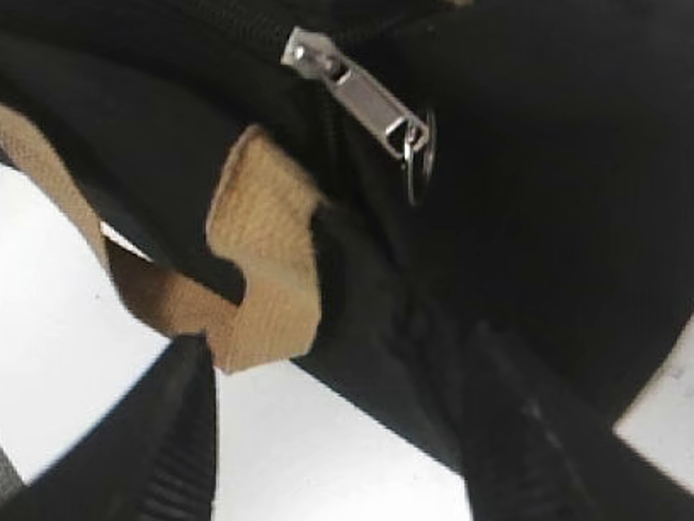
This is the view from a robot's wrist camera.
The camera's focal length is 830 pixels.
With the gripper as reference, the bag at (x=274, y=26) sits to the left.
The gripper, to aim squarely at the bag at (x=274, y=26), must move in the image up.
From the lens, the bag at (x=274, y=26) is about 18 cm away.
